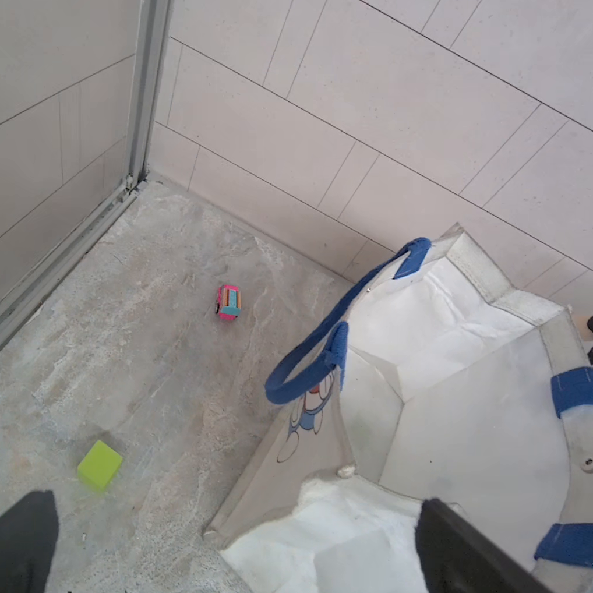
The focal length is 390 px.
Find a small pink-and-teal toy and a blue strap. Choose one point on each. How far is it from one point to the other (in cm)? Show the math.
Small pink-and-teal toy: pixel (228, 300), depth ≈ 51.0 cm
Blue strap: pixel (578, 543), depth ≈ 25.7 cm
Offset in the image plane ≈ 27.8 cm
Depth offset = 51.0 − 25.7 = 25.3 cm
Straight-line distance = √(offset in the image plane² + depth offset²) = √(27.8² + 25.3²) = 37.6 cm
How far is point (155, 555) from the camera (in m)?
0.350
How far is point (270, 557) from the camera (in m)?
0.316
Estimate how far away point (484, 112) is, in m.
0.474
